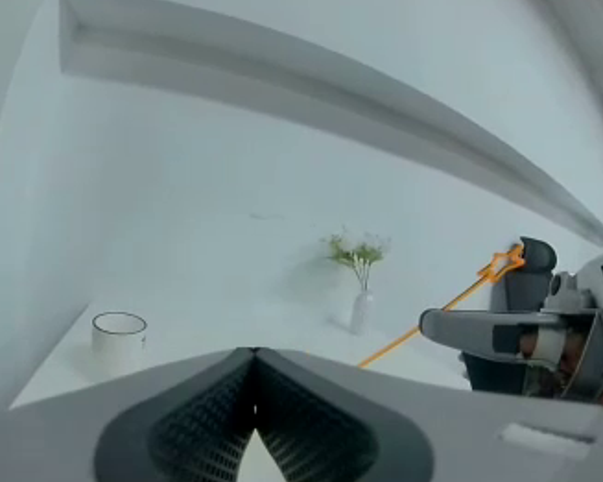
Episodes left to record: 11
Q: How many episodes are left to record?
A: 11 episodes
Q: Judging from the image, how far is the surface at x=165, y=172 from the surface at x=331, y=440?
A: 26.4 in
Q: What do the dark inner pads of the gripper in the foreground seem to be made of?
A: They seem to be made of textured black rubber or plastic.
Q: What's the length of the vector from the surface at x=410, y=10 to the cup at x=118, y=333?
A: 44.2 in
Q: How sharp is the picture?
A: It is rather soft and blurry, with little fine detail.
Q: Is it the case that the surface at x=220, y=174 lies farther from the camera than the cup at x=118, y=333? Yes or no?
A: yes
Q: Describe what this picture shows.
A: A gripper faces a white surface with a white cup and a vase of flowers, while another gripper on the right is near an orange stick with a star-shaped end.
